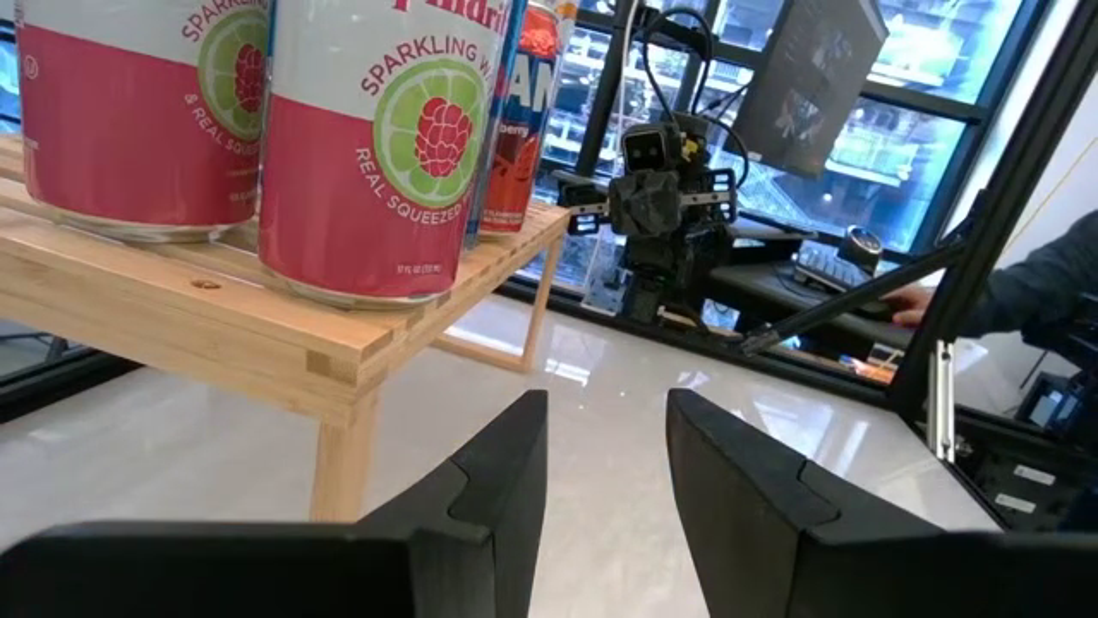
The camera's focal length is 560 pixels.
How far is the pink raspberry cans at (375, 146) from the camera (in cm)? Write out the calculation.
Actual span ≈ 6.2 cm
Endpoints: (264, 137), (479, 156)
Span in the image = √((479 - 264)² + (156 - 137)²) = 216 px
Depth = focal length × actual span / span in the image = 560 × 6.2 / 216 = 16.1 cm
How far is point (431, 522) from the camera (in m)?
0.06
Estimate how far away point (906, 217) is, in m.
3.25
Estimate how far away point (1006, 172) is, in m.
0.64
